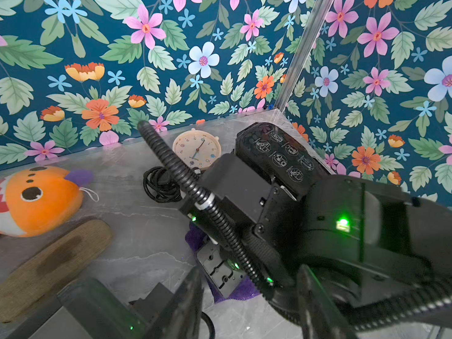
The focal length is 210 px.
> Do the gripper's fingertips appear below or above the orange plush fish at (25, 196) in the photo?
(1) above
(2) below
2
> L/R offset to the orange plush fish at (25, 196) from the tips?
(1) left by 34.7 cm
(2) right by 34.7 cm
1
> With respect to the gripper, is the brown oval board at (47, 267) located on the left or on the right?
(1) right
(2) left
2
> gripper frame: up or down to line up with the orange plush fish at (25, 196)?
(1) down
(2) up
1
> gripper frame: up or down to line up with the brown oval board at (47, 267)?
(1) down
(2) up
1
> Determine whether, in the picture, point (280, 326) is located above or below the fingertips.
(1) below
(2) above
1
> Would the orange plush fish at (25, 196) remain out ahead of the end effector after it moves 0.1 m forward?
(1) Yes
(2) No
1
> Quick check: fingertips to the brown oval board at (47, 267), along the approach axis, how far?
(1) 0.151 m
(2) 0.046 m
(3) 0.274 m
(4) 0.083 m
1
